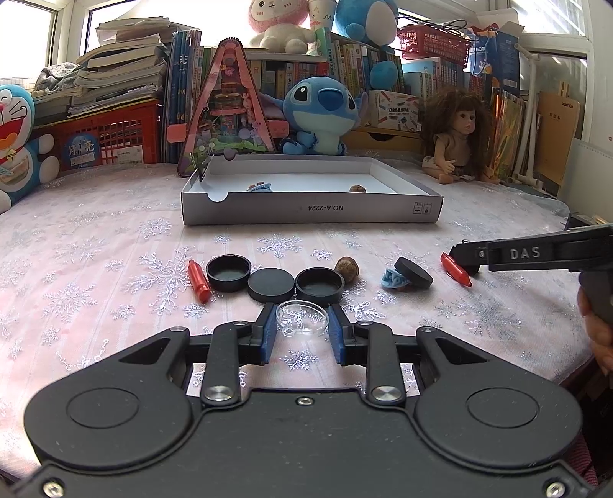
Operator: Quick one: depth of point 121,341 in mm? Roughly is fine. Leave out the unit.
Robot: 136
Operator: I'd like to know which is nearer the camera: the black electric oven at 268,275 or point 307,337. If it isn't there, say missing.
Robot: missing
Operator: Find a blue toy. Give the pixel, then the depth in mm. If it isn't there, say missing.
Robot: 394,281, 203 millimetres
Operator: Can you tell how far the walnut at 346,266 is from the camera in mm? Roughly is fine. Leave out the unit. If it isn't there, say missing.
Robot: 207
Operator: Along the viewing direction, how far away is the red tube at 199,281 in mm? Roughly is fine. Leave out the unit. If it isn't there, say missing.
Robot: 188
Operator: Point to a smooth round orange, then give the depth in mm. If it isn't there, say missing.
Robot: missing
